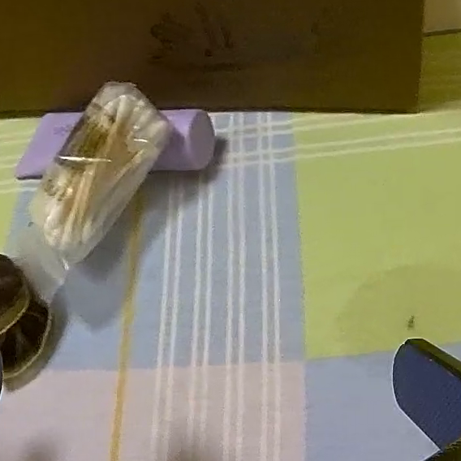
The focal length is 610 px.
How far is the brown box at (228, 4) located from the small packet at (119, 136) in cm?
7.3
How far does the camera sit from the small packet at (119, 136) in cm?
25.8
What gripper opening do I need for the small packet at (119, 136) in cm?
3.7
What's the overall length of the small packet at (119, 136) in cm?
9.1
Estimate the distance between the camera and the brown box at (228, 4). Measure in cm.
24.8
